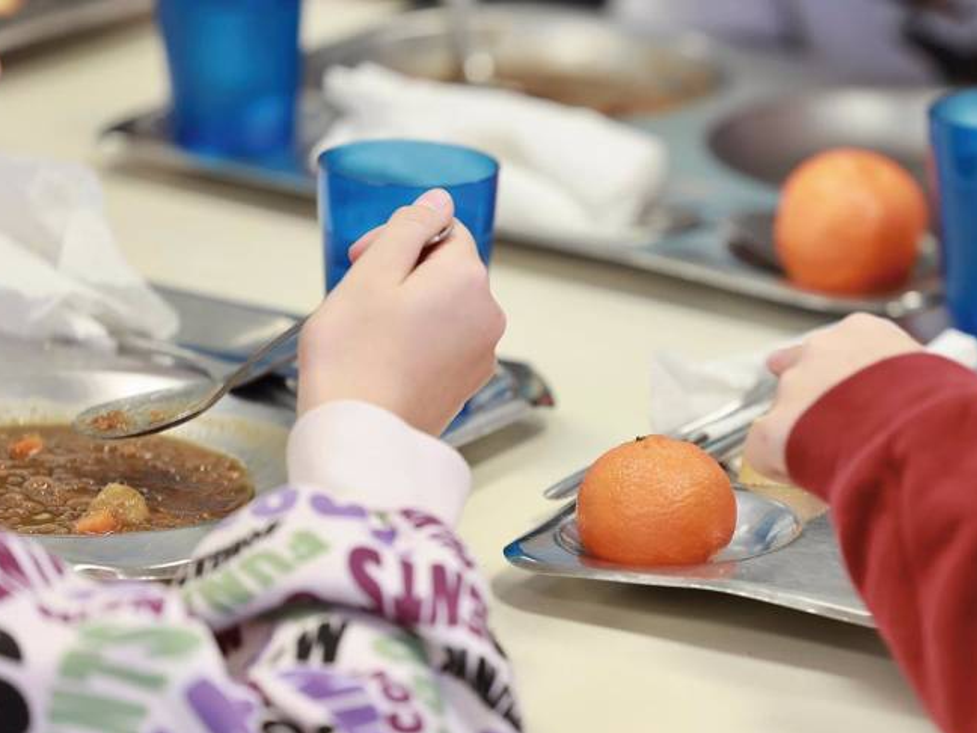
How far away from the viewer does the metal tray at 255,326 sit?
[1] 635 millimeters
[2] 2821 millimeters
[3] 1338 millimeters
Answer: [3] 1338 millimeters
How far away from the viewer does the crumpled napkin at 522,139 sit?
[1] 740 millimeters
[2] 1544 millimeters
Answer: [2] 1544 millimeters
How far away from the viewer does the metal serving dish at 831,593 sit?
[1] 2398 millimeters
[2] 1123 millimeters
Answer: [2] 1123 millimeters
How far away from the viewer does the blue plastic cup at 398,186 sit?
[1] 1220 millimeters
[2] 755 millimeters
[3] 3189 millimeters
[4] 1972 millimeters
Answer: [1] 1220 millimeters
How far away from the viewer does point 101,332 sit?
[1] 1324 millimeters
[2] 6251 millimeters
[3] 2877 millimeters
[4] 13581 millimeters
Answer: [1] 1324 millimeters
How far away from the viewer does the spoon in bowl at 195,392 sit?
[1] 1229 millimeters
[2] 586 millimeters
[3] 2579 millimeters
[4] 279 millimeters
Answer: [1] 1229 millimeters
